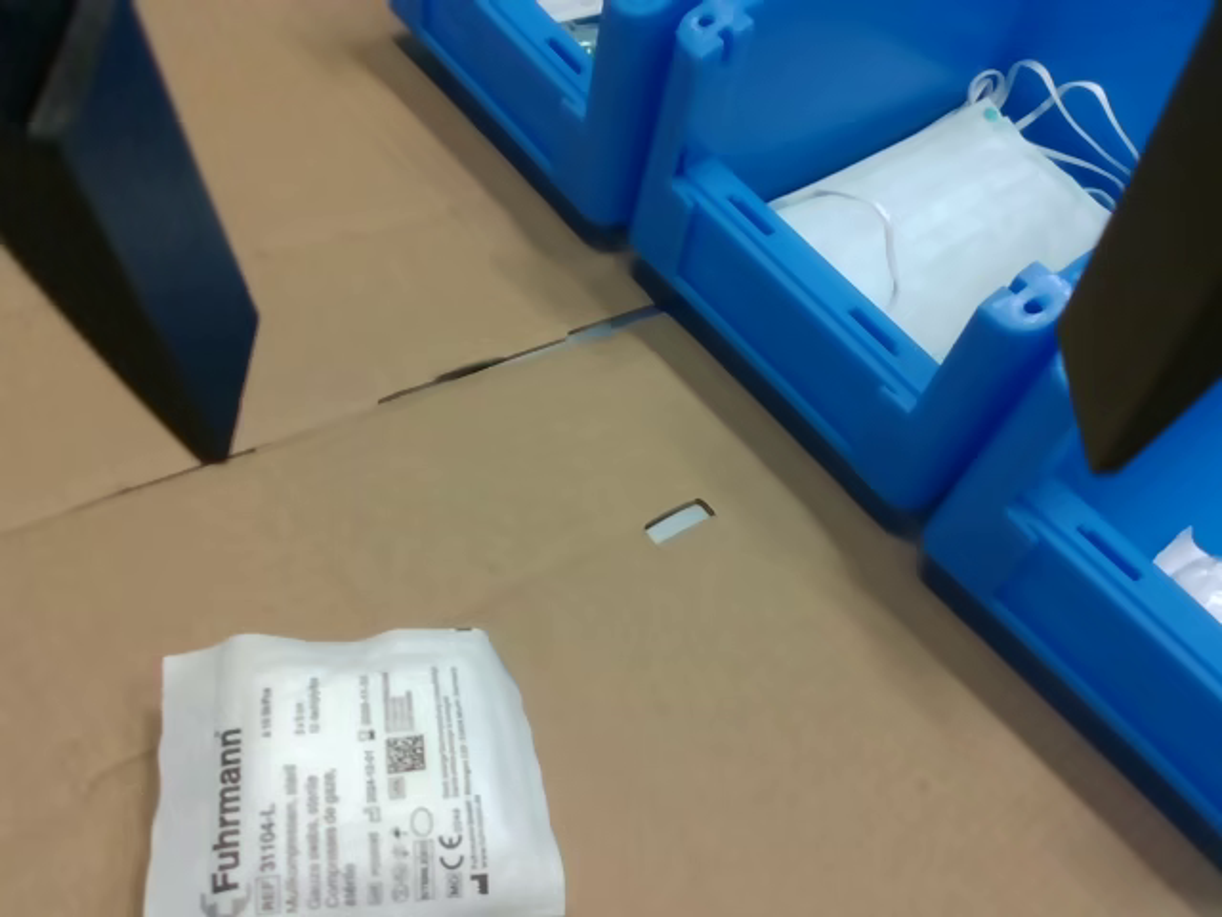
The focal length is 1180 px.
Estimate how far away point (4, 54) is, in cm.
7.8
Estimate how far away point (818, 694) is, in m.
0.348
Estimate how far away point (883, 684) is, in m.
0.358
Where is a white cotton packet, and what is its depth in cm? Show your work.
Pixel: (358, 782)
Edge pixels: (159, 772), (541, 772)
Apparent size = 541 - 159 = 382 px
Real size ≈ 8.3 cm
Depth = focal length · real size / apparent size = 1180 · 8.3 / 382 = 25.6 cm
